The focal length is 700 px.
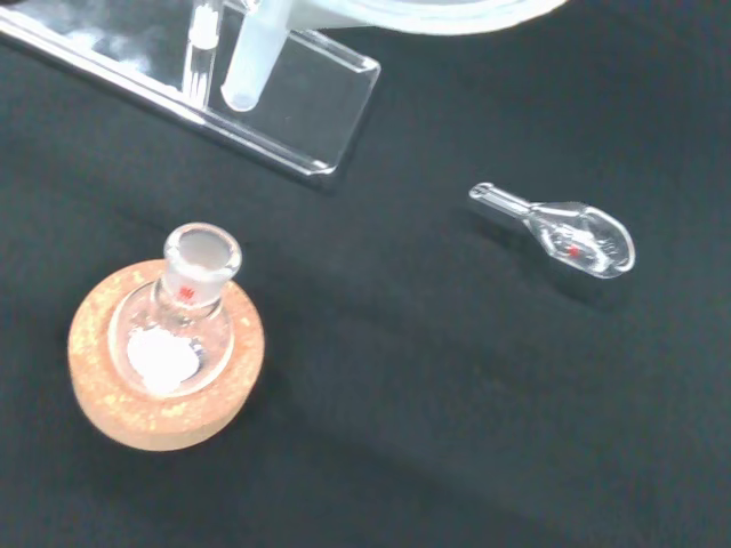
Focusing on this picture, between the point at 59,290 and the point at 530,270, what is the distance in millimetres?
255

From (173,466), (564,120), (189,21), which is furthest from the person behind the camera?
(564,120)

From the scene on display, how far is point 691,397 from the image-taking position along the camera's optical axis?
1.349 ft

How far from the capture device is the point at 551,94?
49.1cm

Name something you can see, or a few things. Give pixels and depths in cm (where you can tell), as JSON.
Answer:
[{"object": "flask", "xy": [183, 320], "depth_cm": 27.4}, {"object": "little glass scoop", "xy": [569, 235]}]

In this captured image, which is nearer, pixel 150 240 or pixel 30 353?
pixel 30 353

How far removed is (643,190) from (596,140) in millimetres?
46

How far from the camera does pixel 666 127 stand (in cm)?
51.6

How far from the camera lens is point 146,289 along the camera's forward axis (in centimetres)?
29.1

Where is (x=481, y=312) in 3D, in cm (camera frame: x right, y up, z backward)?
(6.3, -2.1, -39.0)

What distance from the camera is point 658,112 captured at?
52.1cm

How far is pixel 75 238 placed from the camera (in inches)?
13.11

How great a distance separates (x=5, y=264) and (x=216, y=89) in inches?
5.90

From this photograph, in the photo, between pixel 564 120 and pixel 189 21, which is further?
pixel 564 120

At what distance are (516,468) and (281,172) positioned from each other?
7.90 inches

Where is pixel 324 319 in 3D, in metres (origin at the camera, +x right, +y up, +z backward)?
(-0.022, -0.023, -0.356)

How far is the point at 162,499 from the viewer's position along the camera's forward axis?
0.295m

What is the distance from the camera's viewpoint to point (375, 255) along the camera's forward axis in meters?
0.384
